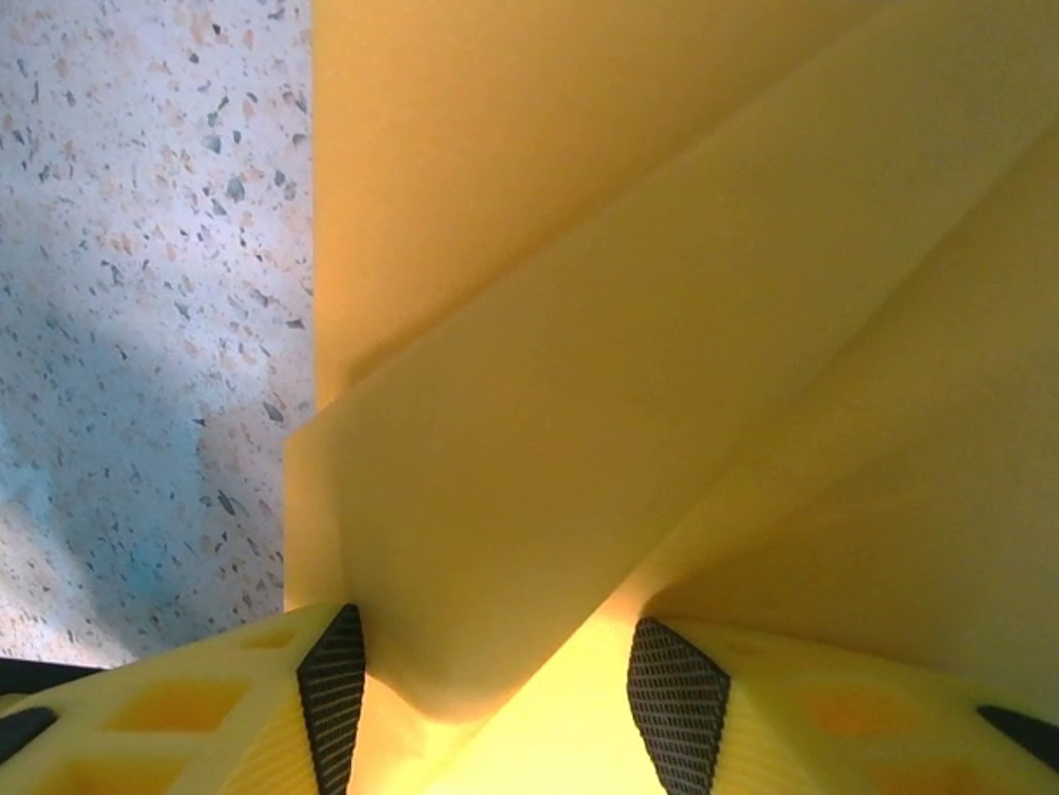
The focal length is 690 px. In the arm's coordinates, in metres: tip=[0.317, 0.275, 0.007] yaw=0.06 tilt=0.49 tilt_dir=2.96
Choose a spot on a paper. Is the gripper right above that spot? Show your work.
Paper: at (640, 306)
Where the gripper would land: (512, 636)
Error right in the picture ≈ 0.015 m
Error up in the picture ≈ 0.048 m
Picture right, in the arm's axes = (cos(yaw), sin(yaw)) = (cos(0.06), sin(0.06)) = (0.998, 0.060)
Picture up, in the arm's axes = (-sin(yaw), cos(yaw)) = (-0.060, 0.998)
Move = error right × picture right + error up × picture up = 0.015 × (0.998, 0.060) + 0.048 × (-0.060, 0.998) = (0.012, 0.049) m
Goal = tip + move = (0.317, 0.275) + (0.012, 0.049) = (0.329, 0.324) m
Distance to move = √(0.012² + 0.049²) = 0.050 m
Lined up (within 0.02 m)? 0.050 ≥ 0.02, so no
